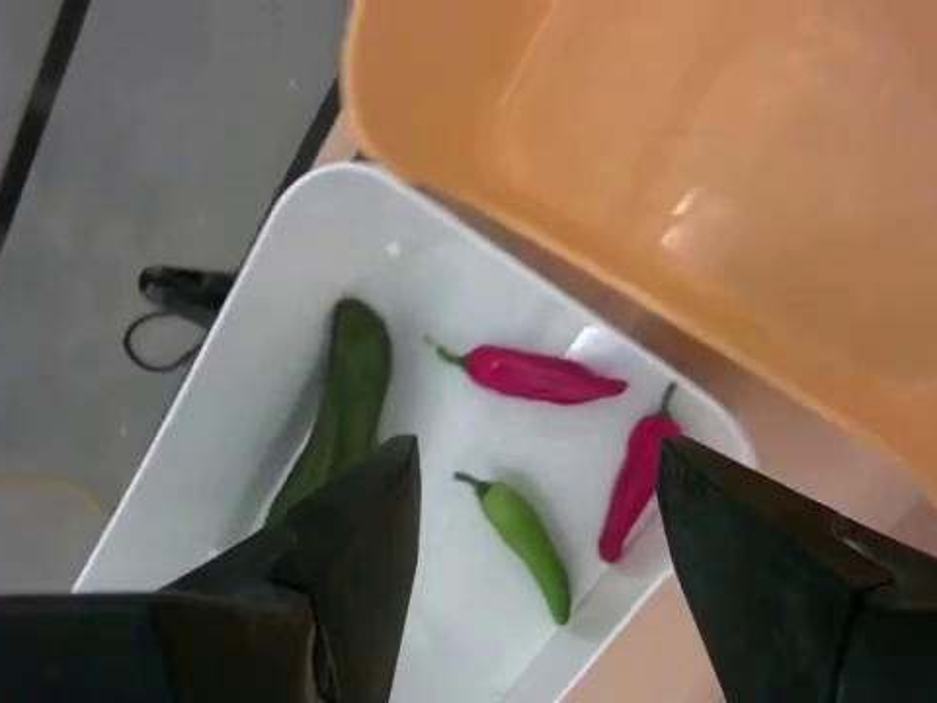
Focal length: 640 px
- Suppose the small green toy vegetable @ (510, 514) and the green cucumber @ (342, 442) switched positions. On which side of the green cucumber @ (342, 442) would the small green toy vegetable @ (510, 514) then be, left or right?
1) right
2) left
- 2
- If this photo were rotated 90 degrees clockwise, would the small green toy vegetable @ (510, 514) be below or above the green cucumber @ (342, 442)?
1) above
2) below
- 2
